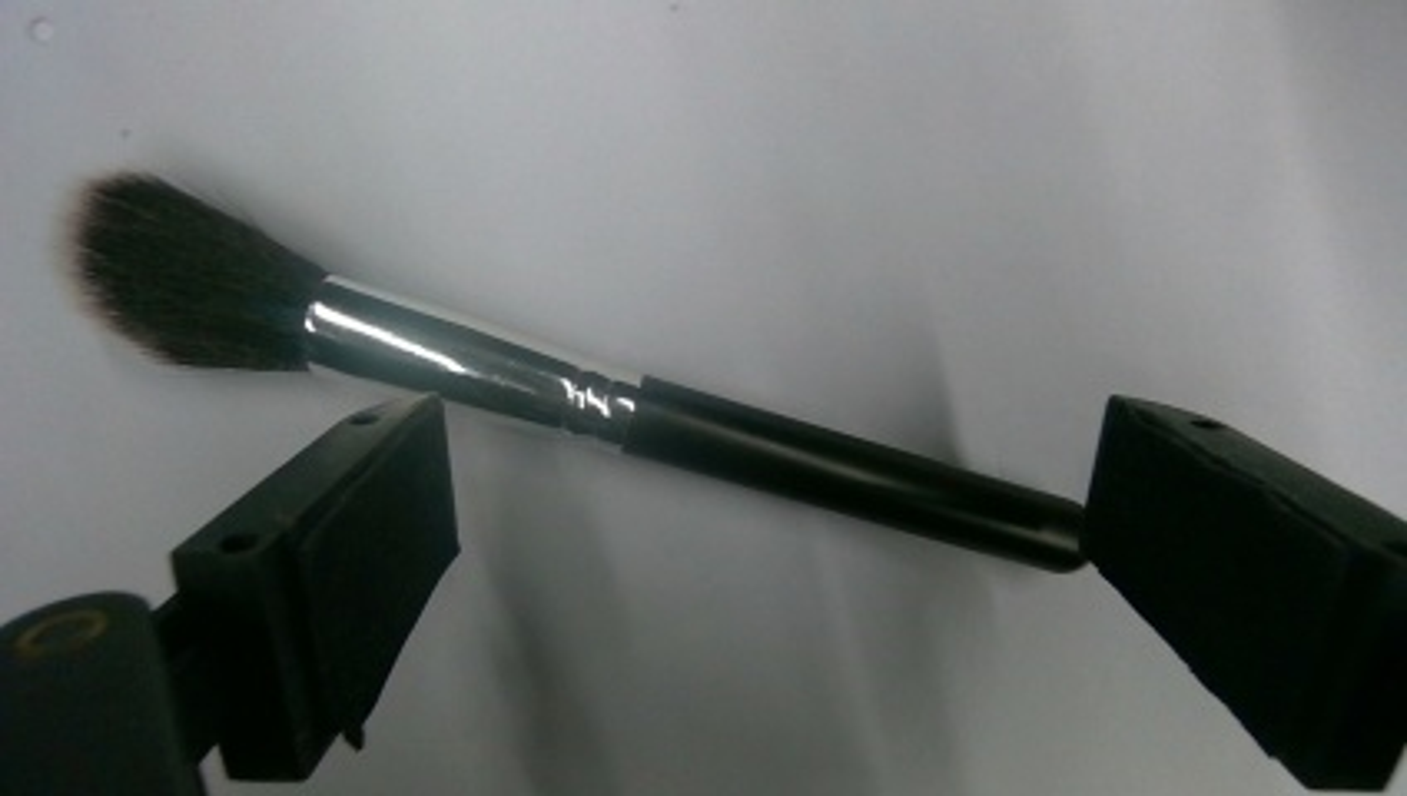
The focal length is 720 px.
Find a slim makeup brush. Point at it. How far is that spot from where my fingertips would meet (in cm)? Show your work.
Where the fingertips would meet: at (759, 439), depth ~ 11.2 cm
Slim makeup brush: at (220, 303), depth ~ 9.8 cm
Ahead = object depth - fingertip depth = 9.8 - 11.2 = -1.4 cm
Right of the fingertips ~ -7.5 cm
Down from the fingertips ~ -1.9 cm
Distance = sqrt(ahead**2 + right**2 + down**2) = sqrt((-1.4)**2 + (-7.5)**2 + (-1.9)**2) = 7.9 cm
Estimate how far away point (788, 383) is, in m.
0.11
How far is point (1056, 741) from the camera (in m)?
0.12
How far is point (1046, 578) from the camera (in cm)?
12.0
